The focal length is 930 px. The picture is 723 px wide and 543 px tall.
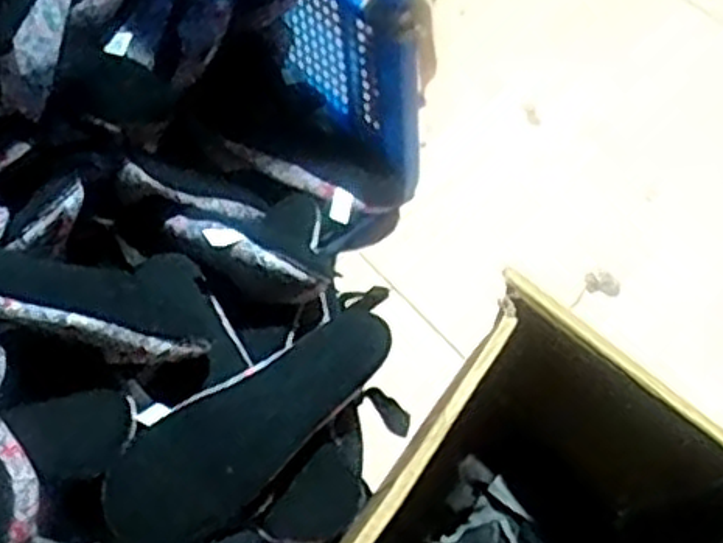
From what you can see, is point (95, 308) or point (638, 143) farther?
point (638, 143)

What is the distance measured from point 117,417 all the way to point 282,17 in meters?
0.55

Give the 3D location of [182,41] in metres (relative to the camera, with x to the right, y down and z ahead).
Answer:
(-0.187, -0.240, 0.965)

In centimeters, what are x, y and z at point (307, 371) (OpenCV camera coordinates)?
(-4.3, 7.8, 72.9)

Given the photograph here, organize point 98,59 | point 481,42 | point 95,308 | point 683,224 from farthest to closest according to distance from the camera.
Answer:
point 481,42 → point 683,224 → point 98,59 → point 95,308

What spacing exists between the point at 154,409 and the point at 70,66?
371mm

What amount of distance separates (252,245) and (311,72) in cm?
35.9

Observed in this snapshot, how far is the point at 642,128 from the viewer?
1.15 meters

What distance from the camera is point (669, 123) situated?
45.89 inches

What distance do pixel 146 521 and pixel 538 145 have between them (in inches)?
27.18

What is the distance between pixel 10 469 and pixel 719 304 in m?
0.77

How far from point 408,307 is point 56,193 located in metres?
0.41

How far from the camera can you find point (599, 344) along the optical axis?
2.138 ft

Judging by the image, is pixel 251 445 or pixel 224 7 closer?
pixel 251 445

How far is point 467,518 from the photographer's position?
778 millimetres

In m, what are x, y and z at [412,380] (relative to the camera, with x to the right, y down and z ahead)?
(0.055, 0.118, 1.010)

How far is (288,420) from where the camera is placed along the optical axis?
712mm

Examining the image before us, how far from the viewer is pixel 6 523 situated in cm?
64.6

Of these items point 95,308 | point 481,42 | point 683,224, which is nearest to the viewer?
point 95,308

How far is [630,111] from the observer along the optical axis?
1180 millimetres

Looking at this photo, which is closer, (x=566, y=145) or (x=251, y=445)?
(x=251, y=445)

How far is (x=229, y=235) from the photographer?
806 mm

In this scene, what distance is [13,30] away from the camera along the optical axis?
0.85 m
